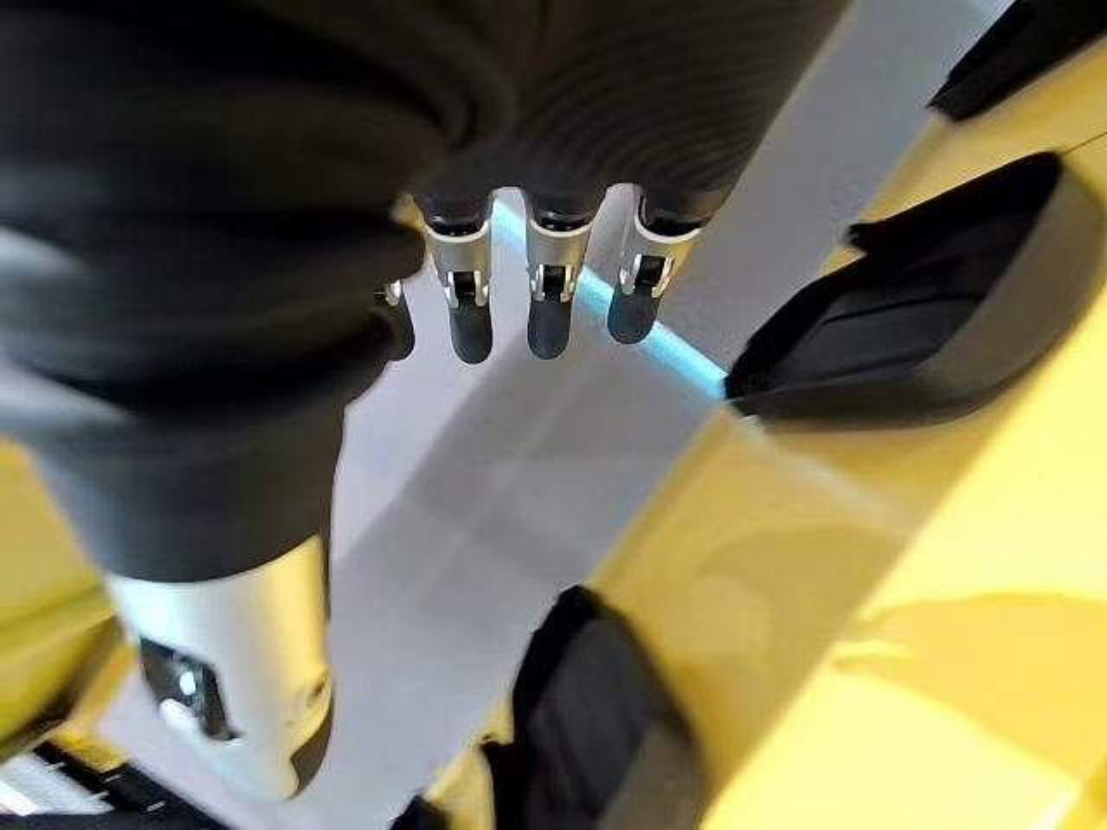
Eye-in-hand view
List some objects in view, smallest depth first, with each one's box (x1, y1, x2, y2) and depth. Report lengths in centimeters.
1. black plastic part: [291, 693, 336, 794], 8.9 cm
2. black plastic part: [607, 285, 661, 344], 17.4 cm
3. black plastic part: [450, 303, 493, 365], 18.1 cm
4. black plastic part: [528, 296, 573, 360], 18.4 cm
5. yellow panel: [593, 45, 1107, 830], 18.6 cm

